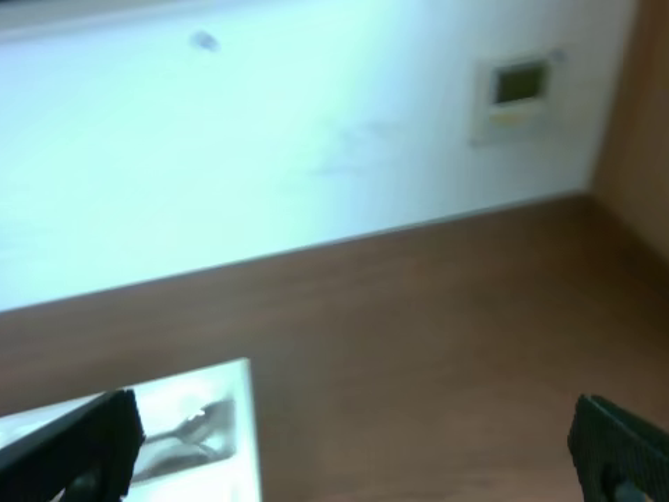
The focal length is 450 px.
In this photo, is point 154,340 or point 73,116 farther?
point 154,340

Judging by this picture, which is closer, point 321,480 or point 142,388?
point 321,480

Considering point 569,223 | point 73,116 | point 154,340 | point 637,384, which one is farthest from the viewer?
point 569,223

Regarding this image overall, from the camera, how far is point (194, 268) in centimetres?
74.2

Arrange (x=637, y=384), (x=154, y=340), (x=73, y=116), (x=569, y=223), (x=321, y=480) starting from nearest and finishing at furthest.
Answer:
(x=321, y=480)
(x=637, y=384)
(x=73, y=116)
(x=154, y=340)
(x=569, y=223)

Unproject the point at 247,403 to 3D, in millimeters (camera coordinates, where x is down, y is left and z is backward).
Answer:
(163, 92, -487)

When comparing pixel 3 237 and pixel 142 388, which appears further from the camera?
pixel 3 237

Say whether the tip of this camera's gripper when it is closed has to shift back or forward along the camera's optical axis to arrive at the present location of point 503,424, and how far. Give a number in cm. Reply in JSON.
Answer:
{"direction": "forward", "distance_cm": 38.8}

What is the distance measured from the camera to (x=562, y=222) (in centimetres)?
73.3

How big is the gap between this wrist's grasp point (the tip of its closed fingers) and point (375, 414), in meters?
0.443

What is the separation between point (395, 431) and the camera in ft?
1.614

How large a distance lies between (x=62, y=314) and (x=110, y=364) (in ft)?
0.506

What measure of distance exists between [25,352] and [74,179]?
0.254 m

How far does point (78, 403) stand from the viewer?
0.529 meters

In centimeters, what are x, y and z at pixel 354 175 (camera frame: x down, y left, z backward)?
(-11.6, -3.2, -69.3)

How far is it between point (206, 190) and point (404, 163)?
11.79 inches

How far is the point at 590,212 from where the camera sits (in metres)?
0.744

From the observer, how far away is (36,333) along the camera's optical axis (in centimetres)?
67.2

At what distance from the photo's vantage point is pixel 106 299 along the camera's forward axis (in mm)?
714

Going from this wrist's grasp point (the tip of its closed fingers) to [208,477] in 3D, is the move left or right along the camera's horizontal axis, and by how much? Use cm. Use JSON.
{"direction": "left", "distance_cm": 12.5}

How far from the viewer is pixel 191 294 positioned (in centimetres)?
69.8

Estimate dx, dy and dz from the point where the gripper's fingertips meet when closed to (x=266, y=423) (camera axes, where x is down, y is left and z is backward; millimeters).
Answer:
(162, 80, -423)

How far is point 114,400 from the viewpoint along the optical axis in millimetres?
88

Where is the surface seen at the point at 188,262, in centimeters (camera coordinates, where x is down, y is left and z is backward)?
(1.9, 23.3, -73.5)

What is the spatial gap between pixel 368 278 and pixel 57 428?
0.617 meters

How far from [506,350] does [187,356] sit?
1.353 ft

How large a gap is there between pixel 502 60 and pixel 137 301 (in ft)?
2.103
